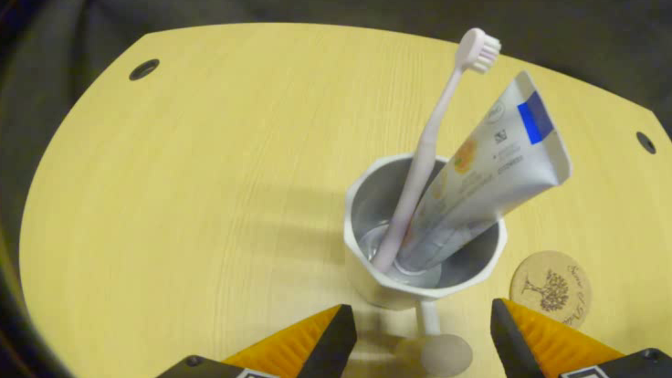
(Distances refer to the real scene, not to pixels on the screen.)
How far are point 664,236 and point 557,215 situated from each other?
0.790ft

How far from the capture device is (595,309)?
0.616ft

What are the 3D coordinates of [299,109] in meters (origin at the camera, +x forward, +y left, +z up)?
(0.327, 0.046, 0.103)

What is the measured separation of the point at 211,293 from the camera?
0.224 meters

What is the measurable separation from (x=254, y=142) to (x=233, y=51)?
0.232m

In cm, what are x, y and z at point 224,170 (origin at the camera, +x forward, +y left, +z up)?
(28.7, 11.7, 2.0)

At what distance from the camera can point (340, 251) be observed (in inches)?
9.64

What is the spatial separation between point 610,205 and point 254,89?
1.648ft

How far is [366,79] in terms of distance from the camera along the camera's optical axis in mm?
355

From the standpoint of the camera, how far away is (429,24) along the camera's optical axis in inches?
16.10

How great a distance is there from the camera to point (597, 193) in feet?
0.877

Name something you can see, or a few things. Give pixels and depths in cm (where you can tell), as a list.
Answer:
- toothbrush [420,173]
- desktop [206,215]: 26.2 cm
- cup [389,287]
- coaster [551,289]: 20.6 cm

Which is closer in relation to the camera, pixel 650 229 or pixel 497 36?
pixel 650 229

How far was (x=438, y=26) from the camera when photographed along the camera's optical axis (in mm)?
406

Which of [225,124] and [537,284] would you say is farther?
[225,124]

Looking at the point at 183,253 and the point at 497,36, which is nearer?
the point at 183,253

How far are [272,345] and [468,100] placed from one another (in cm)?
37.0

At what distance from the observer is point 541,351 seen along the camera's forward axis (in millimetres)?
74
